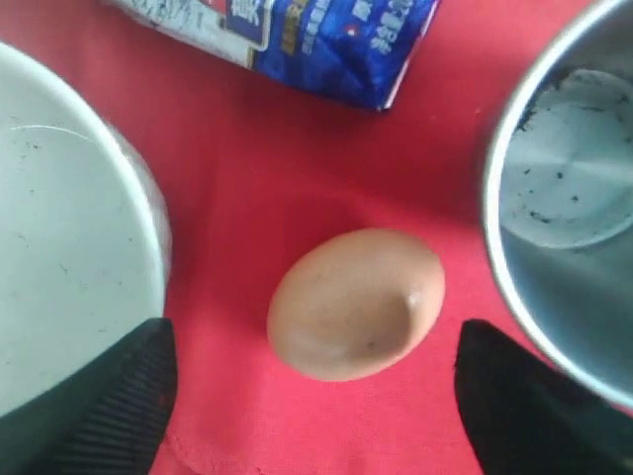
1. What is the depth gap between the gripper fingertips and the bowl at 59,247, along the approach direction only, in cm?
roughly 6.8 cm
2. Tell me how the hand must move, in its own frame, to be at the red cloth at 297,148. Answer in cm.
left: 0.7 cm, then up: 3.8 cm, then forward: 6.3 cm
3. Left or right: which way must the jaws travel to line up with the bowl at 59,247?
left
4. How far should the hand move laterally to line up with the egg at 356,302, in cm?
right: 1.1 cm
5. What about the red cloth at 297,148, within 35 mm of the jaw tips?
nope
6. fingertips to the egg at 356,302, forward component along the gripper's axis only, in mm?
roughly 20 mm
